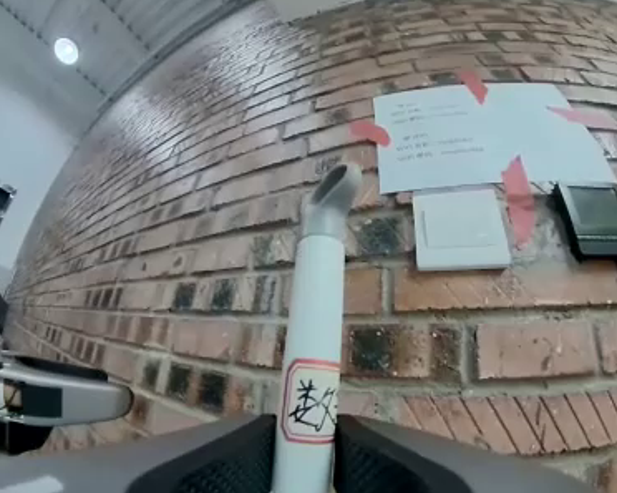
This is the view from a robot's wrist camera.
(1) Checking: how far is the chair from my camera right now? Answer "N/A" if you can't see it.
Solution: N/A
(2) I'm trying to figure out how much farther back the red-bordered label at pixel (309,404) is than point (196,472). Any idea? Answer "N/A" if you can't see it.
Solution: Approximately 3.7 cm
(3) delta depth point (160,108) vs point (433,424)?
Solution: Approximately 89.2 cm
